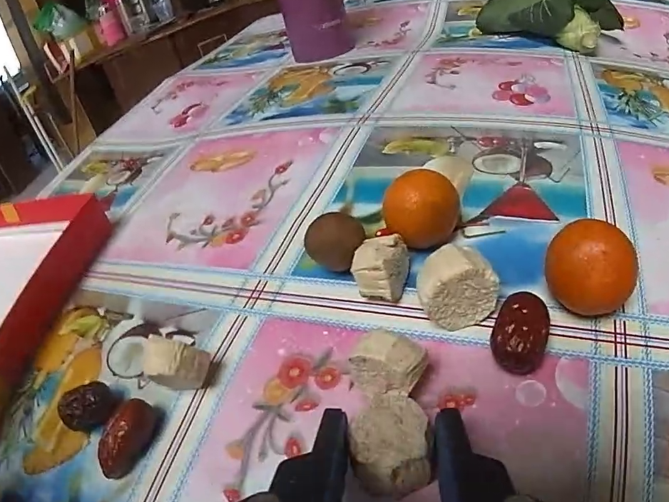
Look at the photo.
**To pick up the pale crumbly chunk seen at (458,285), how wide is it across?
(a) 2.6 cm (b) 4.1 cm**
(a)

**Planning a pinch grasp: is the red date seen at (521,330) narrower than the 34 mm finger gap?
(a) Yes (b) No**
(a)

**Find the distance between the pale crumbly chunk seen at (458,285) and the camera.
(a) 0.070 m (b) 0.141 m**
(b)

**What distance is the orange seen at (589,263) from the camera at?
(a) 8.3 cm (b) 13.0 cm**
(b)

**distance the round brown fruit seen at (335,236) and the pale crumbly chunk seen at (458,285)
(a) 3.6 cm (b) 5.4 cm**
(b)

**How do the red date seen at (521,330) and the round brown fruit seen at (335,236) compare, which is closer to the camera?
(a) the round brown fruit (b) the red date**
(b)

